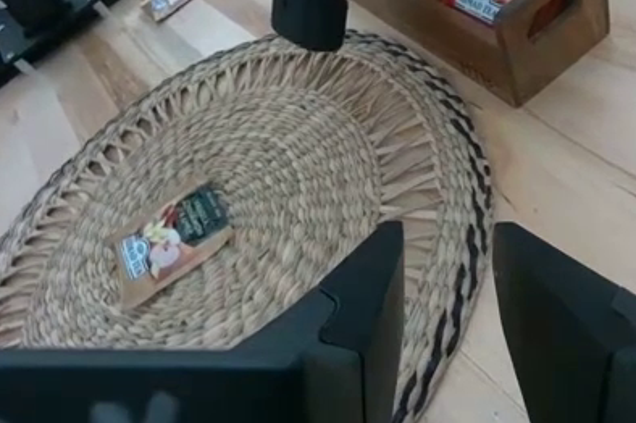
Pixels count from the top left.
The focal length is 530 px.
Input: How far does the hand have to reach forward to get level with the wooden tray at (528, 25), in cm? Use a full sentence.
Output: Projected onto the approach axis, the distance from the fingertips to the wooden tray at (528, 25) comes to 18.5 centimeters.
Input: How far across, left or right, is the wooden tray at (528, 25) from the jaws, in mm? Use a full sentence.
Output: The sideways correction needed to align the end effector with the wooden tray at (528, 25) is 57 millimeters right.
